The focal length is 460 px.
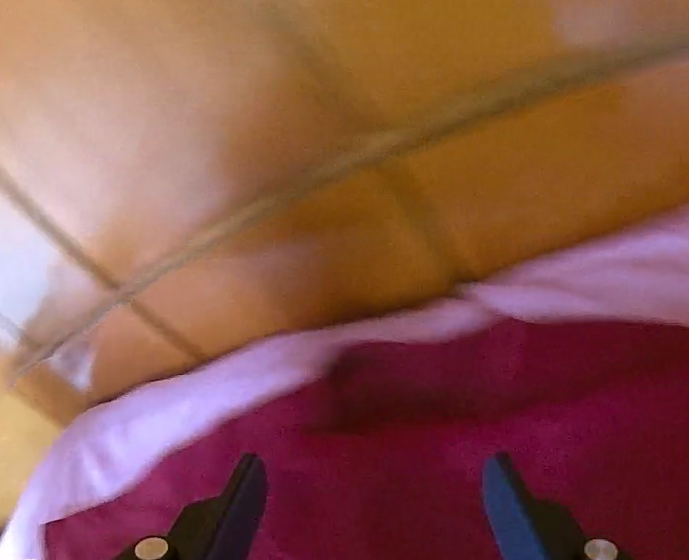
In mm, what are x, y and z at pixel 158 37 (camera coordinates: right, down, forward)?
(-151, -203, 316)

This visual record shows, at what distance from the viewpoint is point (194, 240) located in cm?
48.1

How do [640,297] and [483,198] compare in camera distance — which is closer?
[640,297]

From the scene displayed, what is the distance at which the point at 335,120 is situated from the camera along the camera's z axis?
0.367m

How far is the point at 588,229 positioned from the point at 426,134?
0.166 meters

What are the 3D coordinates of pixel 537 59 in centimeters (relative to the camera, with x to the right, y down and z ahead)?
(13.7, -16.7, 28.9)

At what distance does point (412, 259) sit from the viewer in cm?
44.5

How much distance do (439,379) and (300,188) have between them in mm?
214

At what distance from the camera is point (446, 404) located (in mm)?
308

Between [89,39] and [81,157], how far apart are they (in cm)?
13.4

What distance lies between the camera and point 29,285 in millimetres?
564

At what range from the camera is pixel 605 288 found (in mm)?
275

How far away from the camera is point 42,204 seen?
17.95 inches

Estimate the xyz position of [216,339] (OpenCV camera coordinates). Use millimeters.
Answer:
(-169, 74, 582)

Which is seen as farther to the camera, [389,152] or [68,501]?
[68,501]

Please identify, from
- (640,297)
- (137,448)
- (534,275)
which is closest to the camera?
(640,297)

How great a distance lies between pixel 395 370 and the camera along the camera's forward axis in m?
0.354

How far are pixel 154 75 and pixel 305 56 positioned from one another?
0.132 meters

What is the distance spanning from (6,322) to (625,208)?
2.952 feet

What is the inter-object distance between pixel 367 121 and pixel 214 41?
0.143 meters

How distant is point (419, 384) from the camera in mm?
333

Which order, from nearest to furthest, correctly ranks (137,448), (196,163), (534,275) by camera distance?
(534,275) < (196,163) < (137,448)

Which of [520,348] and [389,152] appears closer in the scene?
[520,348]
